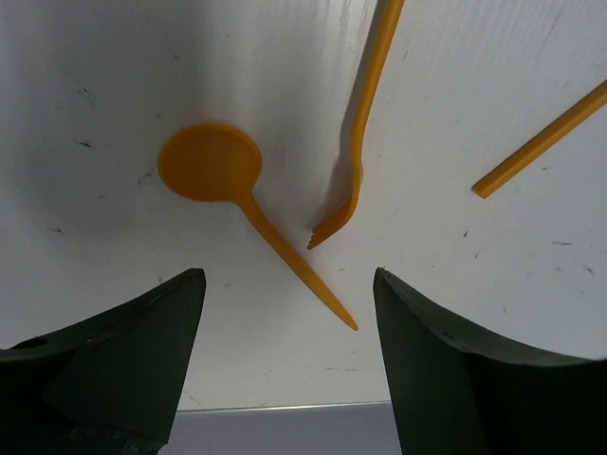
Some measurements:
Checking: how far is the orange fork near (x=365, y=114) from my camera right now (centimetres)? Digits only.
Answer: 15.7
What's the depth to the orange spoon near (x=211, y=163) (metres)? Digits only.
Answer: 0.156
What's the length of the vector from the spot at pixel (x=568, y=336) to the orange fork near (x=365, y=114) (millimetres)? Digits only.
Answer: 276
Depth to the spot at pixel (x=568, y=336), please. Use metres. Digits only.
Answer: 0.303
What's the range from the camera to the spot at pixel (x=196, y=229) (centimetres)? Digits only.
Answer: 18.7
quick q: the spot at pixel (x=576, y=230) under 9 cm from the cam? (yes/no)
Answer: no
